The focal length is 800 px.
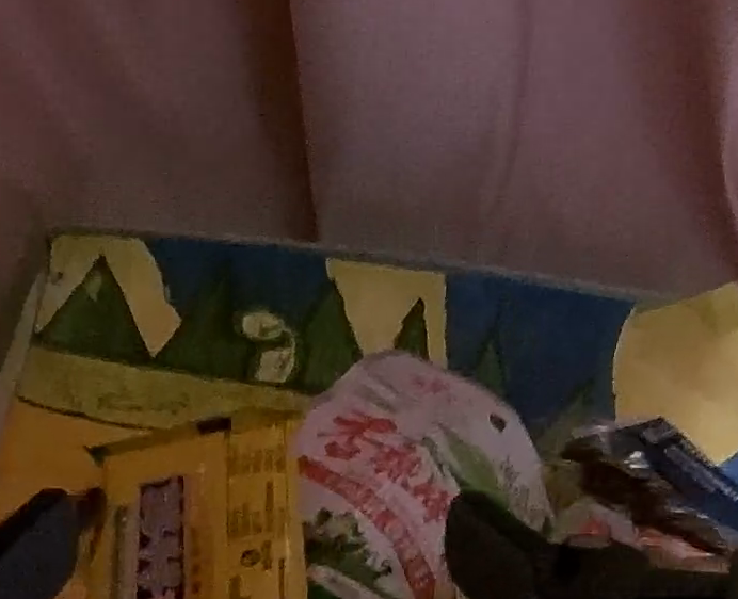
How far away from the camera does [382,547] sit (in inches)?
8.05

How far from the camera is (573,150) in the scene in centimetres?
39.8

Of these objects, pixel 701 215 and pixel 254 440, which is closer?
pixel 254 440

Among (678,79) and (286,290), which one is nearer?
(286,290)

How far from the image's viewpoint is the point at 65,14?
0.298 metres

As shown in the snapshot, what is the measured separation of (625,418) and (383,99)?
0.591 feet

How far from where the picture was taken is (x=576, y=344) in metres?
0.366

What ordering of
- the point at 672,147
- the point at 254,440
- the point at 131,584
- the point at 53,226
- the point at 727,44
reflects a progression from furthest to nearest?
the point at 672,147
the point at 727,44
the point at 53,226
the point at 254,440
the point at 131,584

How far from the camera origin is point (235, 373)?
12.14 inches

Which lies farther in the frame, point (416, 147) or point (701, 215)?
point (701, 215)

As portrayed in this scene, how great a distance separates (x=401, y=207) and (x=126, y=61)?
0.489ft

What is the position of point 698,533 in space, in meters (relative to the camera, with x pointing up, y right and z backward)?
(-0.076, 0.111, -0.239)

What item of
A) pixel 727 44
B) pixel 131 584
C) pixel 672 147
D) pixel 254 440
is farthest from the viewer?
pixel 672 147

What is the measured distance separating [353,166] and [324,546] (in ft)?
0.696

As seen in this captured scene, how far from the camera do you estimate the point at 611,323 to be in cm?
37.4

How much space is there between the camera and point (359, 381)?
26.5 cm

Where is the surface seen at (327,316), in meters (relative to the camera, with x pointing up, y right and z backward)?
(-0.007, -0.017, -0.336)

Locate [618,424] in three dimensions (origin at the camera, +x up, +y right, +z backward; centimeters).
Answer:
(-5.4, 11.1, -33.5)

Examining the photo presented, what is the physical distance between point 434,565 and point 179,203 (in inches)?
8.73

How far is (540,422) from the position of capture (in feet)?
1.078

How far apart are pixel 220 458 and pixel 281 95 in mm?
212

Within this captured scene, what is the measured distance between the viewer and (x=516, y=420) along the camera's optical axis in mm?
277

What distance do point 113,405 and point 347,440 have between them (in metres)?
0.096
